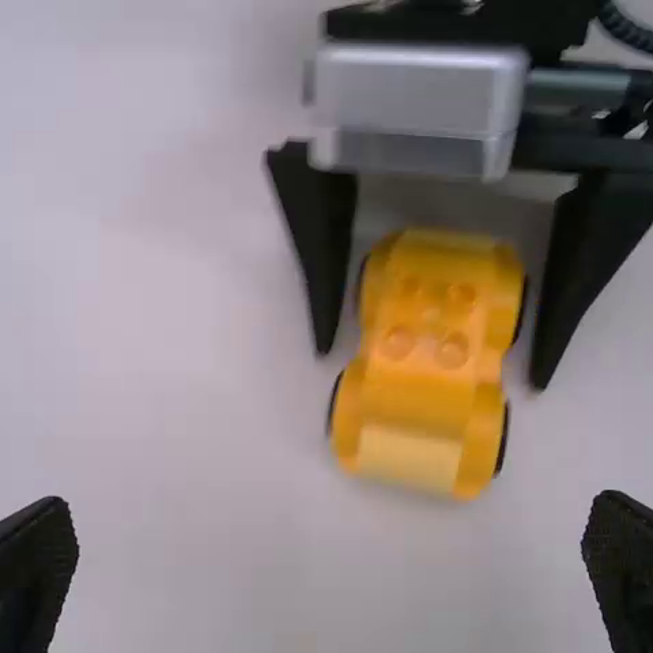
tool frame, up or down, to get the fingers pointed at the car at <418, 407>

down

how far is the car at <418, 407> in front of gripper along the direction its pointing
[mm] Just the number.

68

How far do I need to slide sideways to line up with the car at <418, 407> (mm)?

right by 27

